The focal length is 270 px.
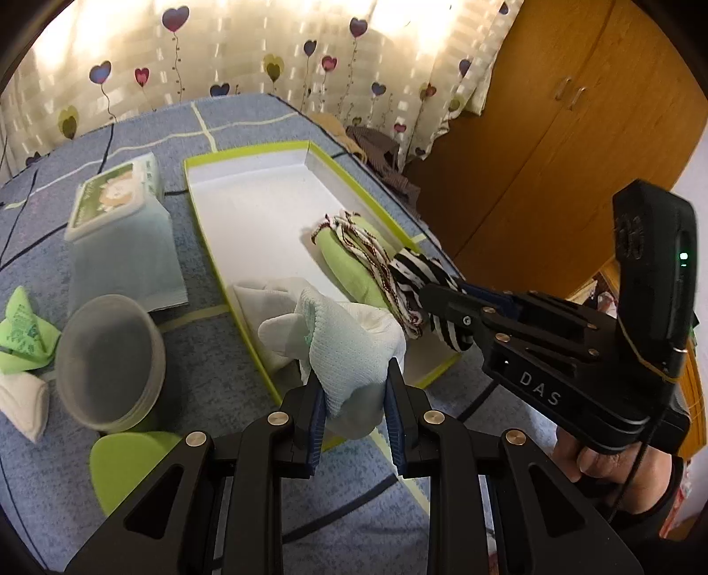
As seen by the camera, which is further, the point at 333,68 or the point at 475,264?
the point at 475,264

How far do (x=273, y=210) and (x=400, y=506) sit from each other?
0.270 meters

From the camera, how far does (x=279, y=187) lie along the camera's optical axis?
271 mm

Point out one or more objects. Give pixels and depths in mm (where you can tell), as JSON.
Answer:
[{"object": "grey round lid", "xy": [106, 358]}, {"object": "green cup", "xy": [128, 460]}, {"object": "green-rimmed white box", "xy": [248, 204], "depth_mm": 244}]

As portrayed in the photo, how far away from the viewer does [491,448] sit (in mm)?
64

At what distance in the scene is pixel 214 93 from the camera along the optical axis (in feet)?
1.359

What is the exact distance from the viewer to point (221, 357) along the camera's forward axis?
163mm

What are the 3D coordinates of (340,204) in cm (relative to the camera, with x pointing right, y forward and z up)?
(-1.3, 28.2, 10.0)

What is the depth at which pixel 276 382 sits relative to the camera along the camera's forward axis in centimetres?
16.0

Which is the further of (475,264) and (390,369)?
(475,264)

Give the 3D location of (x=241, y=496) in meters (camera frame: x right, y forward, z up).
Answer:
(-0.025, 0.046, -0.046)

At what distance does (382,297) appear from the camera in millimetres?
189

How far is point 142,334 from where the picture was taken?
0.102m

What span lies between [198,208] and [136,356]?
0.568 feet

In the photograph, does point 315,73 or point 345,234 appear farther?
point 315,73

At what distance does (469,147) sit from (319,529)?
1.028 metres

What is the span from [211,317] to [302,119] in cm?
36.3

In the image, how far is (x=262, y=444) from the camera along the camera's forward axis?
0.066 metres
